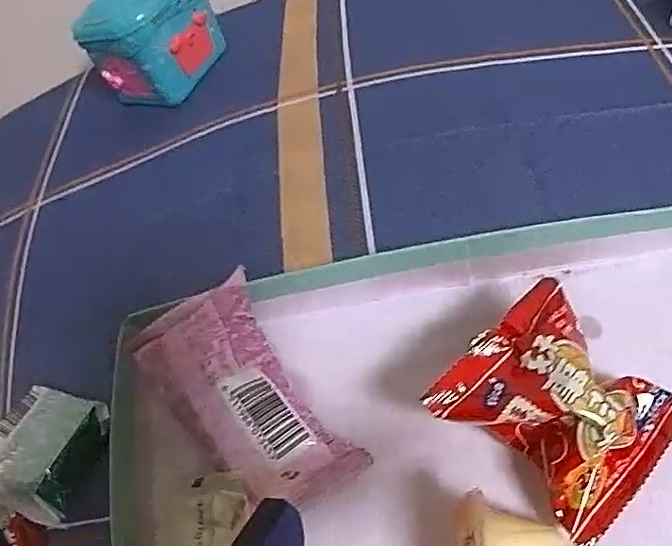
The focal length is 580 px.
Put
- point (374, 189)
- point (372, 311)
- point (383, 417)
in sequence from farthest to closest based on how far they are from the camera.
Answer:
point (374, 189)
point (372, 311)
point (383, 417)

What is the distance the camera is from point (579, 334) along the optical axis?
0.194 meters

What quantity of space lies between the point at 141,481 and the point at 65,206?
0.705ft

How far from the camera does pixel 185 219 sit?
0.331 m

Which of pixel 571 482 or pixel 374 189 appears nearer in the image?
pixel 571 482

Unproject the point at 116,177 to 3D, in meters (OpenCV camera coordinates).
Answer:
(-0.151, -0.066, 0.372)

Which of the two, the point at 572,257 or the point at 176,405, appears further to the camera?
the point at 572,257

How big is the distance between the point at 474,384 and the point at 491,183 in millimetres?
128

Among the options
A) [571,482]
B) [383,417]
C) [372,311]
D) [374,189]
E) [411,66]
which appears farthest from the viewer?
[411,66]

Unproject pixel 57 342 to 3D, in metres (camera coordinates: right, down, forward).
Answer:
(-0.168, 0.035, 0.316)

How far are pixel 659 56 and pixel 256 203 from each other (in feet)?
0.860

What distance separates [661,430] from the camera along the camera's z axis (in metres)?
0.187

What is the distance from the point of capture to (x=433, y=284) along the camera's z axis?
0.850ft

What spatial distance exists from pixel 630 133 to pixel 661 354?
0.436ft

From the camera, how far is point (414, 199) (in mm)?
293

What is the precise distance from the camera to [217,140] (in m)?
0.358

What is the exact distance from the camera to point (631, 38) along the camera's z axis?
1.056 feet

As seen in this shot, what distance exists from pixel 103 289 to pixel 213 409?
0.148 meters

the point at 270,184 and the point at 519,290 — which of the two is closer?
the point at 519,290

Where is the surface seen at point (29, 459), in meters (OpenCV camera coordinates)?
(-0.152, 0.080, 0.240)

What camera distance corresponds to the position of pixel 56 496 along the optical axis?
0.238m

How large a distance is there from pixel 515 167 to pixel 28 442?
28.1 centimetres

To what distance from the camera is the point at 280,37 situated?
0.406 m
